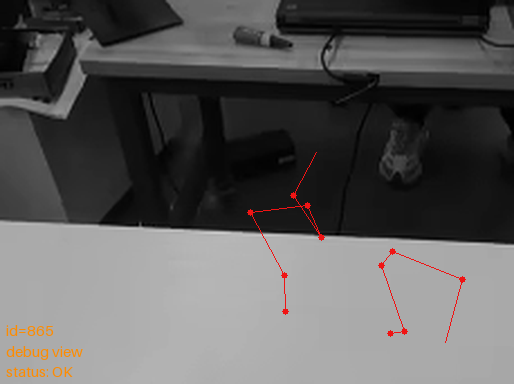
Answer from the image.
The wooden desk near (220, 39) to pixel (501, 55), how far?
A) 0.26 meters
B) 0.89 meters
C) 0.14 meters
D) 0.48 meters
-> D)
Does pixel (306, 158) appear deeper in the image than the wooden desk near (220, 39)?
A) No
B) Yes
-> B)
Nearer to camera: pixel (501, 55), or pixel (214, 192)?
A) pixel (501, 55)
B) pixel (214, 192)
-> A)
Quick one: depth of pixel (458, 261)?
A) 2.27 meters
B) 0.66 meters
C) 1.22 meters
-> B)
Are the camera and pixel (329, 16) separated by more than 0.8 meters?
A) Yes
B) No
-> A)
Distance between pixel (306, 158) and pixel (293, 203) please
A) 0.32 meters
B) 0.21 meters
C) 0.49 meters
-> B)
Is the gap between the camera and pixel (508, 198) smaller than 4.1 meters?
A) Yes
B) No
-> A)
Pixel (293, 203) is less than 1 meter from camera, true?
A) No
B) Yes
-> A)
